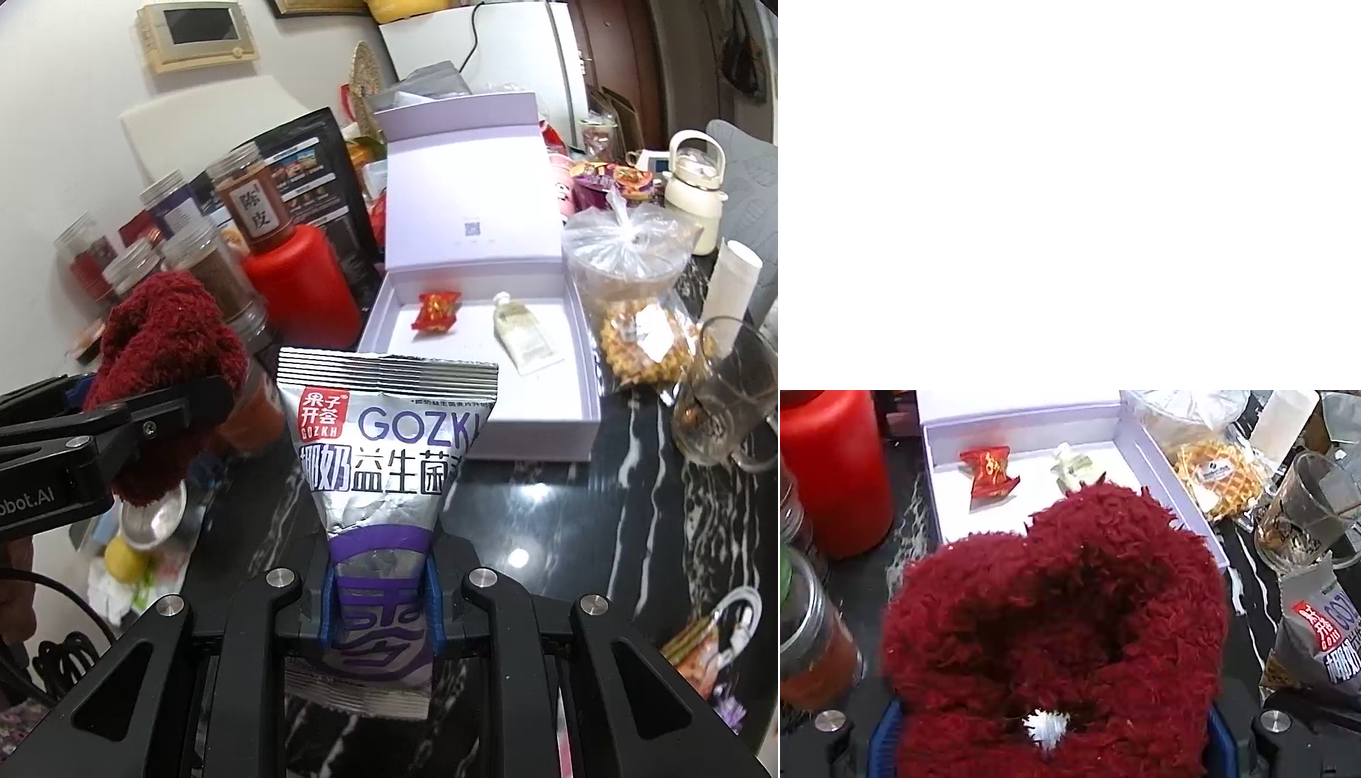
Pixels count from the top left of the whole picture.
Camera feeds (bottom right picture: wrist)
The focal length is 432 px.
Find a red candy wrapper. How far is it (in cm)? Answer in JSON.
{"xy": [989, 468], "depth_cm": 40.9}
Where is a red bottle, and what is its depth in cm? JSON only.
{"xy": [833, 462], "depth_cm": 28.5}
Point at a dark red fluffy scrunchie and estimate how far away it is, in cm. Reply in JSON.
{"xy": [1057, 679], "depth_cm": 8.4}
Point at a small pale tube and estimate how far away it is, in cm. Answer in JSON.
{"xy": [1072, 465], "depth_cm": 43.3}
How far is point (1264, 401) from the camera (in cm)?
70.2
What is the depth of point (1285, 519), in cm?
36.5
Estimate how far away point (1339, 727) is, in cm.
11.1
